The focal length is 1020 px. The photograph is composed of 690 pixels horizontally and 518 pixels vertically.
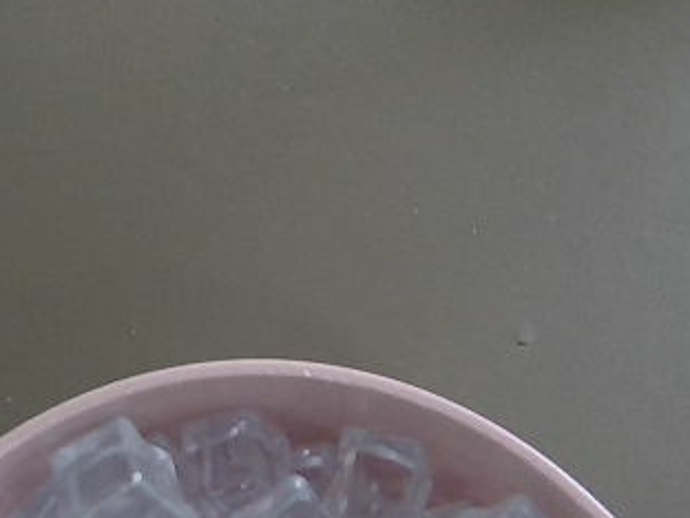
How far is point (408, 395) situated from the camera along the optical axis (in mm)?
223

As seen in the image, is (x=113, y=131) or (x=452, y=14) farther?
(x=452, y=14)

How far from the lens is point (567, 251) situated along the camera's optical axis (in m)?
0.343

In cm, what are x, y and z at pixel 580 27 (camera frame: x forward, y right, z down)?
(36.1, 8.0, -7.9)

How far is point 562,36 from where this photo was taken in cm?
35.9

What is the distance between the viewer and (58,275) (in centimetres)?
31.6

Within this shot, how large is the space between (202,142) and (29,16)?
7.4 centimetres

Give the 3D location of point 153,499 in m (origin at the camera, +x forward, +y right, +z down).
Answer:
(0.230, -0.043, 0.054)

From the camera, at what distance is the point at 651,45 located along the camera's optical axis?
36.3cm

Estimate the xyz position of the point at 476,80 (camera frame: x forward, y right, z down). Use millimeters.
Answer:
(351, 44, -60)

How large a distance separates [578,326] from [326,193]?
0.295 feet

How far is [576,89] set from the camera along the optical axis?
0.355 m

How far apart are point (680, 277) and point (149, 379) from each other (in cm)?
19.8

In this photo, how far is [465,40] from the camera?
1.160ft

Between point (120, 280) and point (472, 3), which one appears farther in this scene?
point (472, 3)

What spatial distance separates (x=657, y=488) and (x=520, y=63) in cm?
14.2

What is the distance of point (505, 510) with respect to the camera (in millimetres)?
239

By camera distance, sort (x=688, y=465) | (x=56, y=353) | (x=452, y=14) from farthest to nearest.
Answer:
(x=452, y=14), (x=688, y=465), (x=56, y=353)

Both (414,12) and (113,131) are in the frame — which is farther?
(414,12)

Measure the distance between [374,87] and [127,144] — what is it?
0.279ft

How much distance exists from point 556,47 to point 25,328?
0.200 m

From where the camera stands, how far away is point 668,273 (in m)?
0.346

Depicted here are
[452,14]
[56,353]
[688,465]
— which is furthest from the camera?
[452,14]
